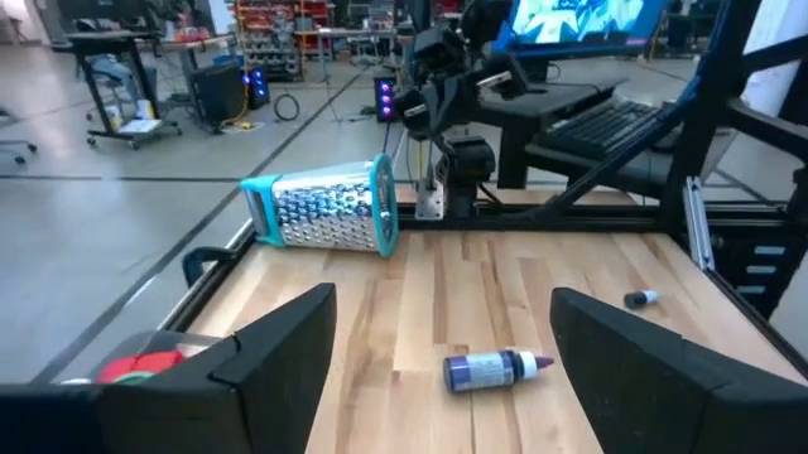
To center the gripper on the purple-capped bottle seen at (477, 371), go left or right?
right
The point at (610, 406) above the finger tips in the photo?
no
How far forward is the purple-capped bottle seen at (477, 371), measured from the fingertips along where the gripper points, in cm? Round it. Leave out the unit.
25
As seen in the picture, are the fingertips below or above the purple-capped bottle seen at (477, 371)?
above
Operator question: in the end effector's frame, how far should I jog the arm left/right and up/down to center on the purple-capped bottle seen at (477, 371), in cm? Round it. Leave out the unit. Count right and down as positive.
[6, 23]
